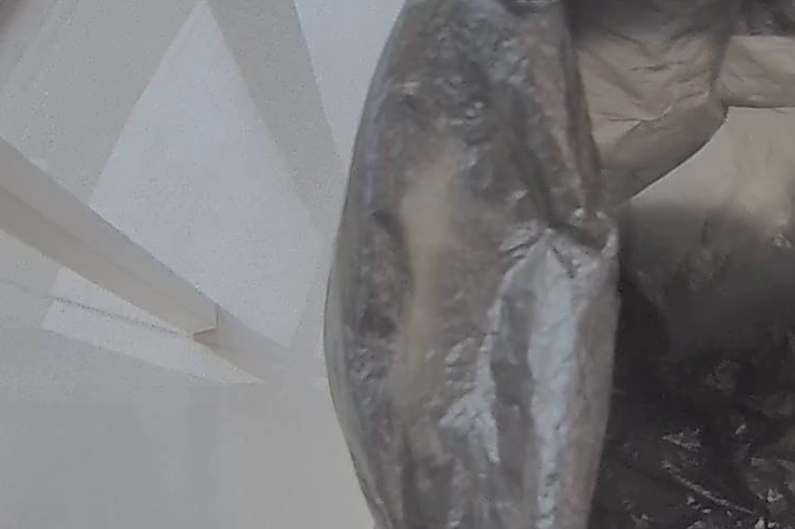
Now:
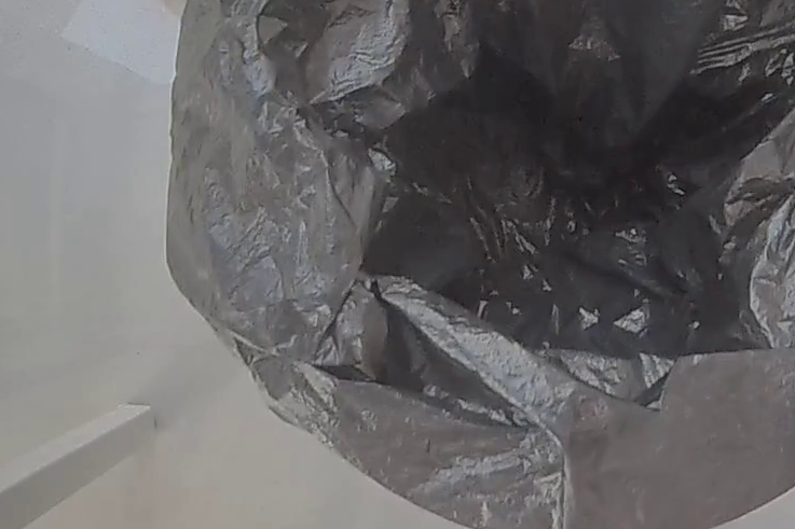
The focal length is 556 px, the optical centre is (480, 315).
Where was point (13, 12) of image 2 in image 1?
[65, 374]
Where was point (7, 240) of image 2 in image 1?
out of view
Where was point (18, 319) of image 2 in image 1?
out of view
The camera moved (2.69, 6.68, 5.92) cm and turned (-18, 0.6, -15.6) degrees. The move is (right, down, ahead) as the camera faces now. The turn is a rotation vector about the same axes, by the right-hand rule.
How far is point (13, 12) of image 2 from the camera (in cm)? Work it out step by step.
Match in image 1: (65, 374)
Lens distortion: too large to triangulate
Depth ≈ 31.6 cm
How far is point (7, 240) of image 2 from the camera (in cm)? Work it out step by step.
Match in image 1: out of view, so can't triangulate
Depth ≈ 33.5 cm
